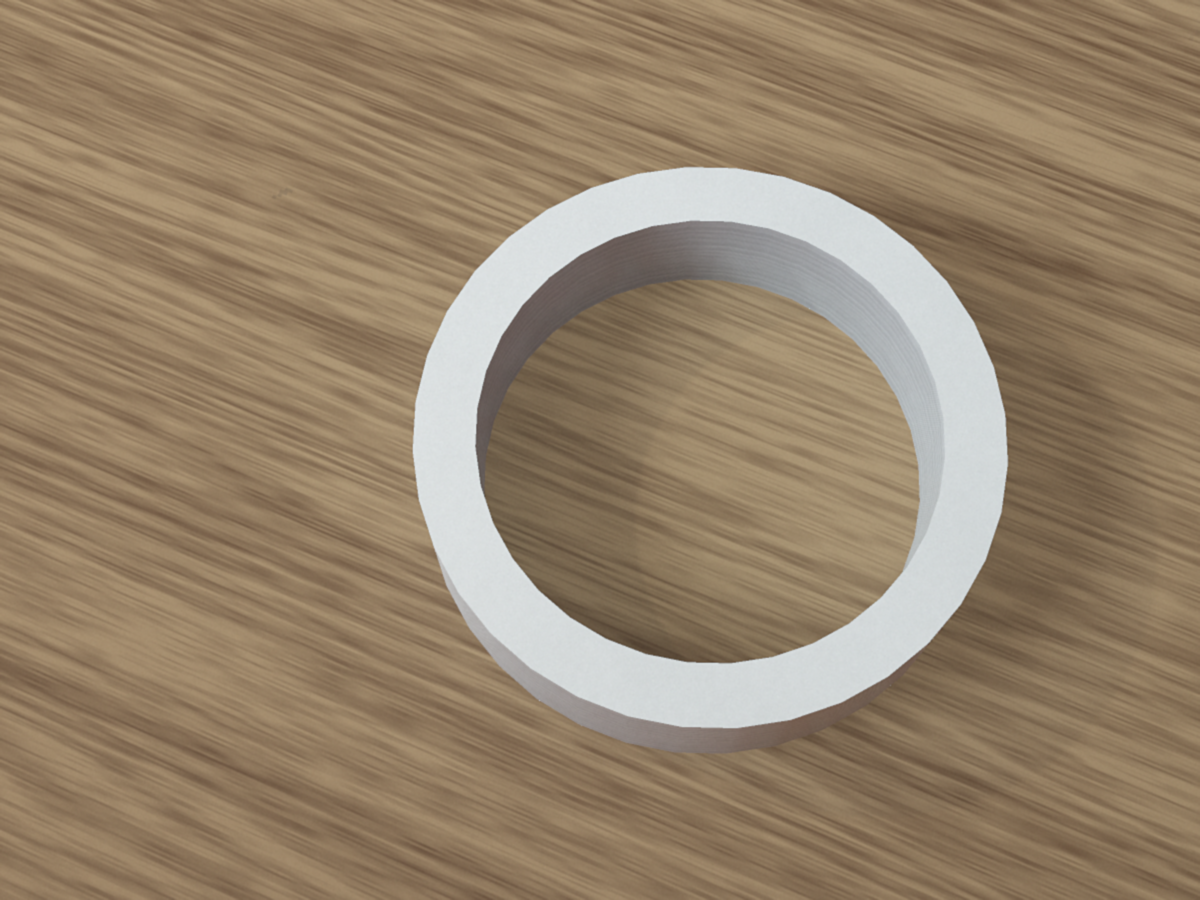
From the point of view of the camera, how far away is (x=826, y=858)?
29.0cm

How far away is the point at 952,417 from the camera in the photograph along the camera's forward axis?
11.38 inches

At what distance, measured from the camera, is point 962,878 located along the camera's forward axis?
289mm

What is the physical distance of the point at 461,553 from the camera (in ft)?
0.924

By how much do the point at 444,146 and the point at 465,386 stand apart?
0.205 feet

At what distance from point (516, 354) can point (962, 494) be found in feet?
0.262

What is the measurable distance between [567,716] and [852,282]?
0.286 feet

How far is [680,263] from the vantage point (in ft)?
1.038

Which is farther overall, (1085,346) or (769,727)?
(1085,346)

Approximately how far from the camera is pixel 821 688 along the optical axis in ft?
0.901

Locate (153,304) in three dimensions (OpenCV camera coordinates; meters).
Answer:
(-0.081, -0.026, 0.322)

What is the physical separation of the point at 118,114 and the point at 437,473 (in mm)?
104

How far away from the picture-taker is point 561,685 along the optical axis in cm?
27.5

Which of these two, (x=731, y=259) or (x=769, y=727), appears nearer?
(x=769, y=727)

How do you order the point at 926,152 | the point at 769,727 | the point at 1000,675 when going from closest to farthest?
the point at 769,727 < the point at 1000,675 < the point at 926,152

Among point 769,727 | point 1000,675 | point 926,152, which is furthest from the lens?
point 926,152

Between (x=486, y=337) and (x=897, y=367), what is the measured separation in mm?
72

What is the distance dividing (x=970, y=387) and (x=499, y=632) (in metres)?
0.086

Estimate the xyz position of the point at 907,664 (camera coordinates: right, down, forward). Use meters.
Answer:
(0.049, 0.034, 0.284)

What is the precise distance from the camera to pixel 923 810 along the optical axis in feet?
0.959

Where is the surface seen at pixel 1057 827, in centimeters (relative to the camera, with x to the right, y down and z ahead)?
(7.5, 6.2, 29.1)

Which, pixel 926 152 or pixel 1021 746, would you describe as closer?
pixel 1021 746

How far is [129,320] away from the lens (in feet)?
1.052
